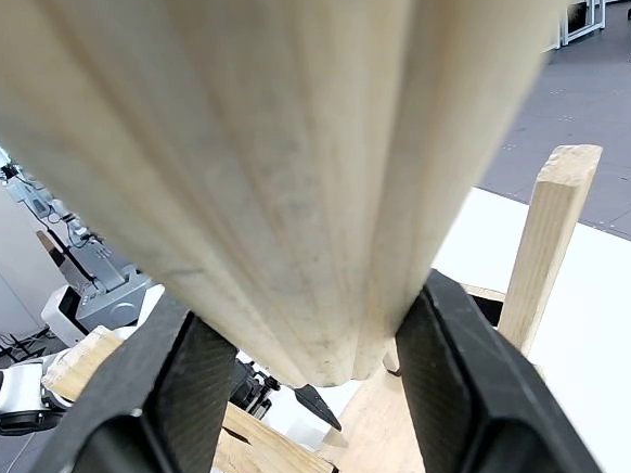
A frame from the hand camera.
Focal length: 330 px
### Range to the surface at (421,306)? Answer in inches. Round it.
3 in

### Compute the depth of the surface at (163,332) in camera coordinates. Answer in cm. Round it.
6 cm

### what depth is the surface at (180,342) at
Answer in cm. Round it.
6 cm

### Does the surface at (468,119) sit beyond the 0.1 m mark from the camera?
no

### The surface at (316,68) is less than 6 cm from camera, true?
yes

